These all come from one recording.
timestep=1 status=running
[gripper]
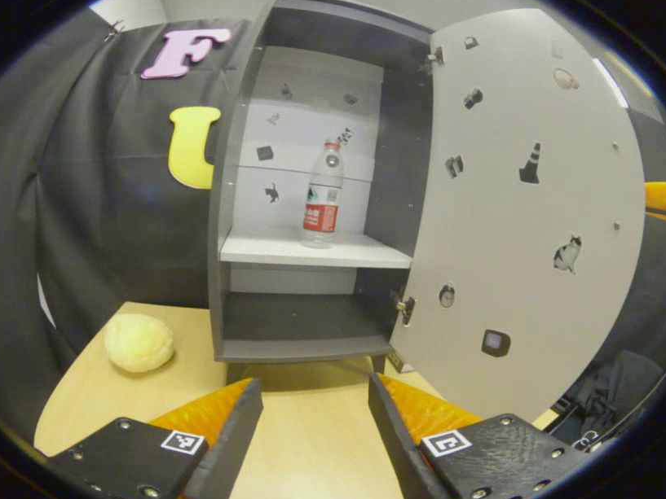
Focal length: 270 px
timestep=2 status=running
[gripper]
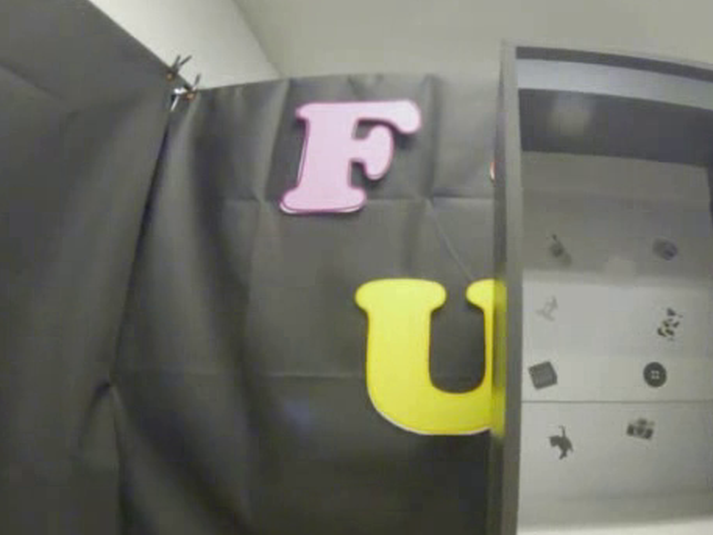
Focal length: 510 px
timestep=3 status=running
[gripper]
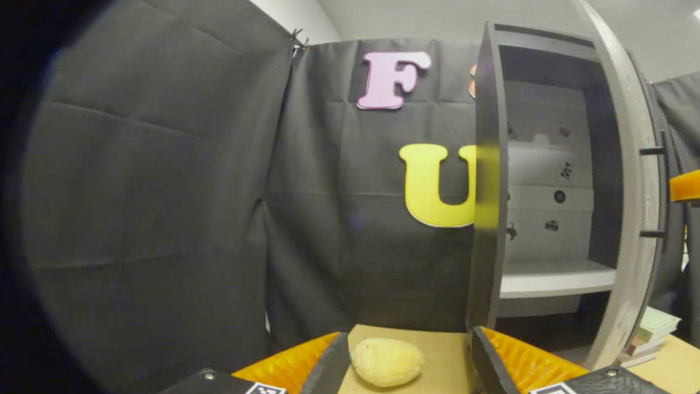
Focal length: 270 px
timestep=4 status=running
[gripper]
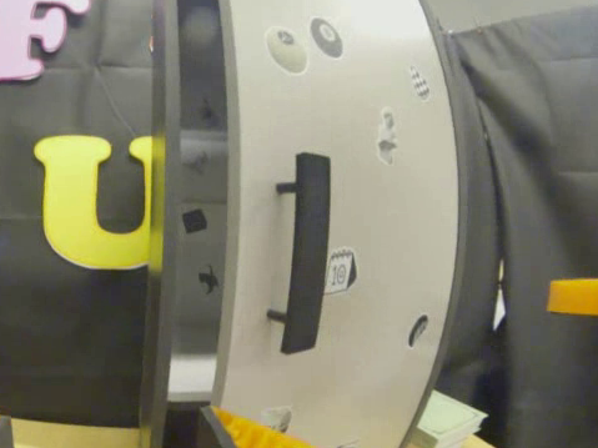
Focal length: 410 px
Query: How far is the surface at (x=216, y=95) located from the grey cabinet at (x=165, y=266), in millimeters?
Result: 467
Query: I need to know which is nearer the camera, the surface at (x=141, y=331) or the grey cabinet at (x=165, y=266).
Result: grey cabinet at (x=165, y=266)
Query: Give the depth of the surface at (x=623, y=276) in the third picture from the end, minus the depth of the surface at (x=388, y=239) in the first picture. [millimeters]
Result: 101
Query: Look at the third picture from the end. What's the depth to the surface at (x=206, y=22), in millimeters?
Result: 2050
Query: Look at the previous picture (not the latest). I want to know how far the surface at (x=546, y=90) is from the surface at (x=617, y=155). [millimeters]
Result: 352
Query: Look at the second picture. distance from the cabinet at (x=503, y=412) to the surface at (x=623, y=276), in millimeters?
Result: 428
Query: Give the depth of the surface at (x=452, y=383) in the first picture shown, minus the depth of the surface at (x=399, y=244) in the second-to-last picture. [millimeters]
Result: -546
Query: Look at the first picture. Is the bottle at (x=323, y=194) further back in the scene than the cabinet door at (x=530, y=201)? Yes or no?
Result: yes
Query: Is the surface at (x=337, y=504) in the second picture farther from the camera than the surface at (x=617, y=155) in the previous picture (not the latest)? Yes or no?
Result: yes
